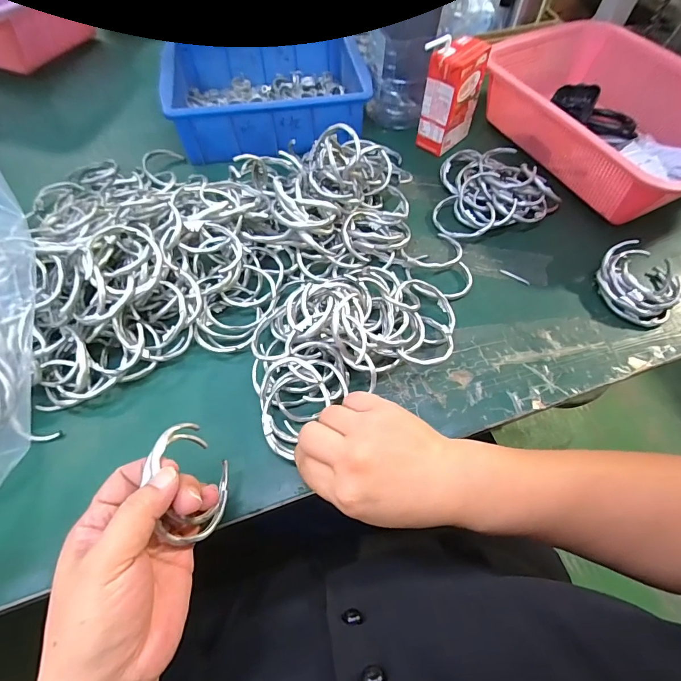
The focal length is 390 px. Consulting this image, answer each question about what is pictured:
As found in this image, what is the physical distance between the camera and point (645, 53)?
0.481 m

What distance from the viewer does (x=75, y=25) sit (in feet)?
1.932

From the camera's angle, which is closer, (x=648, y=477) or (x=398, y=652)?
(x=398, y=652)

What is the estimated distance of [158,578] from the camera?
0.223 meters

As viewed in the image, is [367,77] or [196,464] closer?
[196,464]

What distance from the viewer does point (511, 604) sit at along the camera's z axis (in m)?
0.187

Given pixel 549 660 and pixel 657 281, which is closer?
pixel 549 660

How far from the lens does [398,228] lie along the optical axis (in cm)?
43.4

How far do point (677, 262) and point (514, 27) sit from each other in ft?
1.419

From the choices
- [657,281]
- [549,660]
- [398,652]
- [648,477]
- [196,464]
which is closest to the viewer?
[549,660]

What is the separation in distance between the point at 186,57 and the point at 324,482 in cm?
57.5

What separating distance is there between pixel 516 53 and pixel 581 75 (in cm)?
10.9

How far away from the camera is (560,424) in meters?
1.077

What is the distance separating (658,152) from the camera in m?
0.461

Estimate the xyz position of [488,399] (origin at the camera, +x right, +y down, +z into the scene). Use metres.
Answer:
(0.129, 0.052, 0.341)

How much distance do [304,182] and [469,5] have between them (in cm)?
46.8

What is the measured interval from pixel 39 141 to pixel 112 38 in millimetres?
291

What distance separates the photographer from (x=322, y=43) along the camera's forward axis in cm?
53.7

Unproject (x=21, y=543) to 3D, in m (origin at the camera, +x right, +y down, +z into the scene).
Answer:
(-0.229, 0.146, 0.279)

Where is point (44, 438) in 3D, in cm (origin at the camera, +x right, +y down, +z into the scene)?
(-23.4, 7.8, 30.8)

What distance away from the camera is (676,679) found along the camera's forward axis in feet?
0.462

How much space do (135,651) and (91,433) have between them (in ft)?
0.595

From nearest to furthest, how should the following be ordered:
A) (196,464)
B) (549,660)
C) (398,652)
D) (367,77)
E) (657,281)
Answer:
(549,660) < (398,652) < (196,464) < (657,281) < (367,77)
